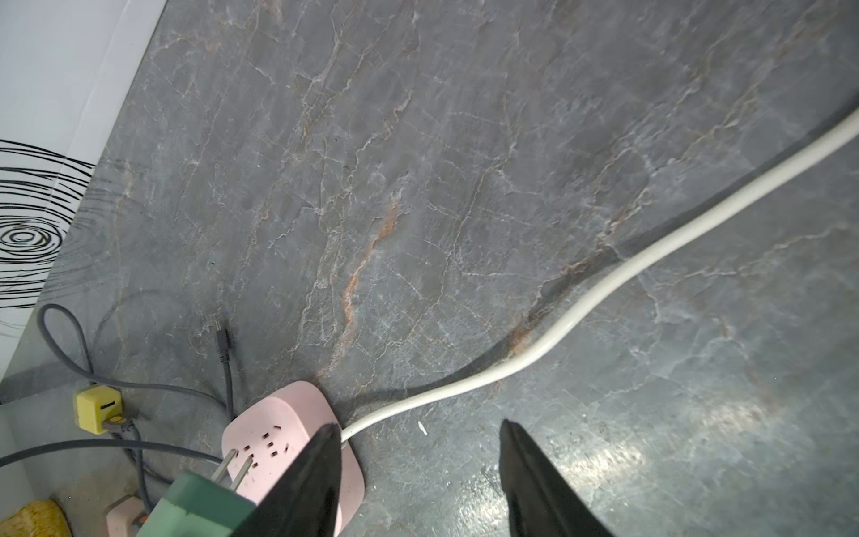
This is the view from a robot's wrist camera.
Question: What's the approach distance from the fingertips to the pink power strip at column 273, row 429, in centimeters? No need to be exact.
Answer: around 8 centimeters

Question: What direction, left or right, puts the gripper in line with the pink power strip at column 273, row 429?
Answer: left

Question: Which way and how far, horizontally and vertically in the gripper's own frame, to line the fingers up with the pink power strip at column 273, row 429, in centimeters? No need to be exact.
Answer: left: 10 centimeters, then down: 10 centimeters

